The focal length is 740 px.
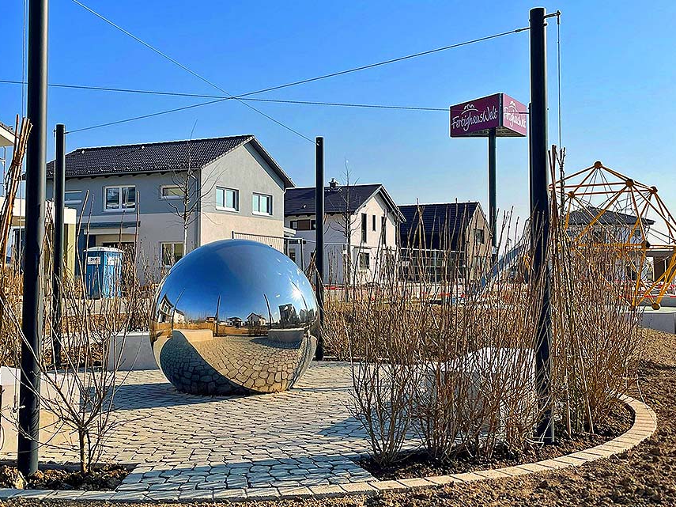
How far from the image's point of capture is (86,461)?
17.6 feet

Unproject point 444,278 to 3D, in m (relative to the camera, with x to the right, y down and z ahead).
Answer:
(0.81, 0.19, 5.61)

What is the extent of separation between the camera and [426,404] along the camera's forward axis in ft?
18.6

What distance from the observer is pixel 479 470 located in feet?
17.5

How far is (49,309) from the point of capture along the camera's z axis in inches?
220

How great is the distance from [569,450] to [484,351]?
1.13 meters

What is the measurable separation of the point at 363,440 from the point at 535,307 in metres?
1.86

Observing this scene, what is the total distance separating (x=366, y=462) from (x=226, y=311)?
2881 mm

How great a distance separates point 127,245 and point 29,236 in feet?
29.7

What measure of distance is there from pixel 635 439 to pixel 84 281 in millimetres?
4684

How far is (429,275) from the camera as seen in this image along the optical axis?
5881mm

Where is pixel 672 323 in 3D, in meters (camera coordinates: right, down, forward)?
(7.56, 1.57, 16.80)

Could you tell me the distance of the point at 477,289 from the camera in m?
5.56

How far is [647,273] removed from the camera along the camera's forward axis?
15.8m

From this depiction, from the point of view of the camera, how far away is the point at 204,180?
35989 millimetres

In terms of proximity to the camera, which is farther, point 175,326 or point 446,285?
point 175,326

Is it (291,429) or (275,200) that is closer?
(291,429)

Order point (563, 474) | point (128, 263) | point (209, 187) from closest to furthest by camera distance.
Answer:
point (563, 474) → point (128, 263) → point (209, 187)

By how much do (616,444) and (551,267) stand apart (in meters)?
1.55

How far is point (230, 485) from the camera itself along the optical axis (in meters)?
4.95

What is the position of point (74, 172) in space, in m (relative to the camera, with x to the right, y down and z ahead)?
(-13.65, -4.22, 37.83)

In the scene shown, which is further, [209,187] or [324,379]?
[209,187]

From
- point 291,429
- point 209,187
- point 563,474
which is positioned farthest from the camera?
point 209,187
